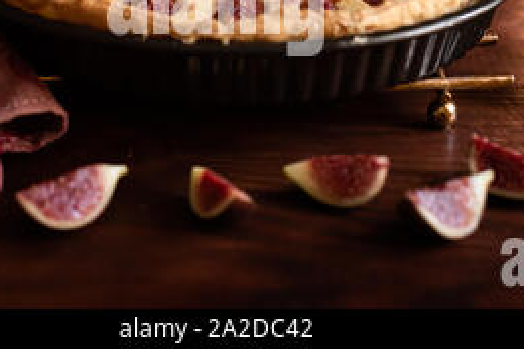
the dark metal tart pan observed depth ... 23.4 inches
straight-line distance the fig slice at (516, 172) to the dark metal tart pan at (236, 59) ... 4.9 inches
